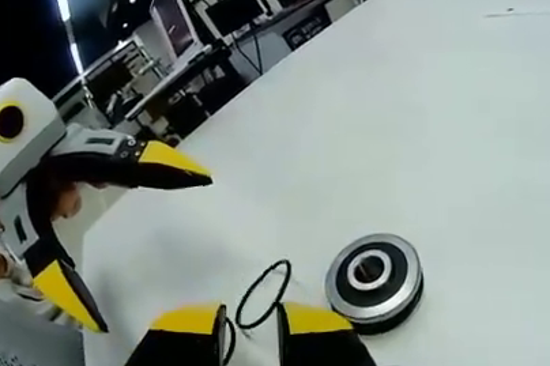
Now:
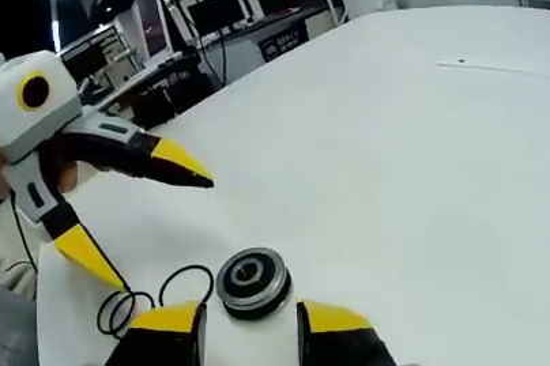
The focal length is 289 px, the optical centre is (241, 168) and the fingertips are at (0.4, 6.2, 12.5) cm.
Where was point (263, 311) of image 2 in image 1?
[397, 320]
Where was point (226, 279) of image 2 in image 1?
[339, 285]
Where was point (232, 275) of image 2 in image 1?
[348, 275]
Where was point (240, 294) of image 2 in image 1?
[363, 302]
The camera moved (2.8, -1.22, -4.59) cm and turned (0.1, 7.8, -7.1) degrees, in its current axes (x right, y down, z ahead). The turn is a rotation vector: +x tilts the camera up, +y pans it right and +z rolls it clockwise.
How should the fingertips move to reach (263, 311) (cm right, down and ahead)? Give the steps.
Same point in image 1: (397, 320)
Lens distortion: too large to triangulate
Depth by eye ≈ 14.4 cm
Right of the camera ≈ 1.2 cm
Down from the camera ≈ 7.8 cm
From the fingertips = (right, down, depth) − fingertips = (1.2, 7.8, 14.4) − (0.4, 6.2, 12.5) = (0.8, 1.6, 1.9) cm
Between the fingers? no
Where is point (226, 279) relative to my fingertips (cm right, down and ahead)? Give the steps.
Same point in image 1: (339, 285)
Lens distortion: too large to triangulate
Depth by eye ≈ 15.8 cm
Right of the camera ≈ -0.9 cm
Down from the camera ≈ 6.4 cm
From the fingertips = (right, down, depth) − fingertips = (-0.9, 6.4, 15.8) − (0.4, 6.2, 12.5) = (-1.3, 0.2, 3.3) cm
Between the fingers? no
